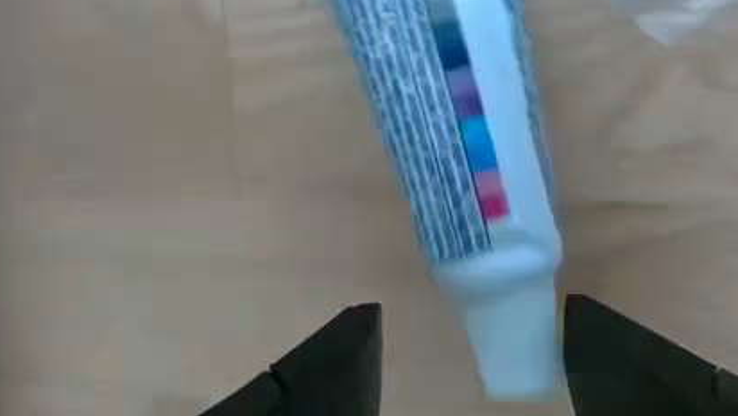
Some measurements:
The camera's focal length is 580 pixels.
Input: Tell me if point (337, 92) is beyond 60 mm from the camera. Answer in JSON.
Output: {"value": true}
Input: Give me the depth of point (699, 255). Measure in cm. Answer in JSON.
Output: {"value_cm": 10.2}
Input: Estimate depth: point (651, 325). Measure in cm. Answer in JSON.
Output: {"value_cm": 10.7}
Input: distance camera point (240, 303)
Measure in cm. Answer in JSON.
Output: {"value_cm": 12.6}
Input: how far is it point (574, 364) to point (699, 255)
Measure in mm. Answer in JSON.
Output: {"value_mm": 32}
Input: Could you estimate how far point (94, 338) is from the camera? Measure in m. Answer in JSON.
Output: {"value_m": 0.137}
